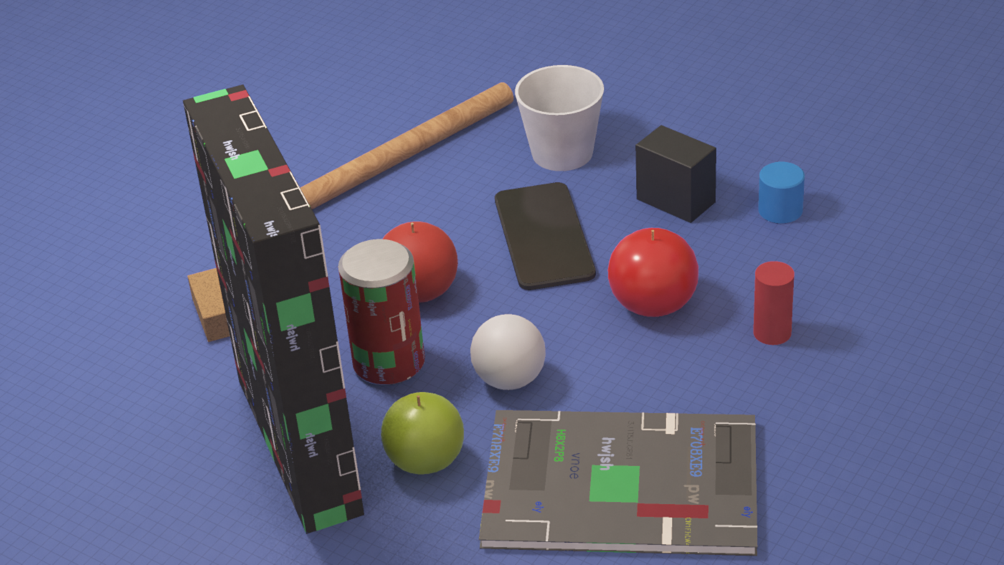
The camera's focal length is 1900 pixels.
### Tell me: the box at (277, 305) or the cup at (560, 115), which is nearer the camera?
Options: the box | the cup
the box

### What's the z-distance of the cylinder at (773, 302) from the camera?
Options: 2.6 m | 1.7 m
1.7 m

### Compute the depth of point (495, 475) in camera coordinates.
Options: 1.6 m | 2.8 m
1.6 m

### Which sits in front relative to the camera, point (43, 420) or point (308, 88)?
Options: point (43, 420) | point (308, 88)
point (43, 420)

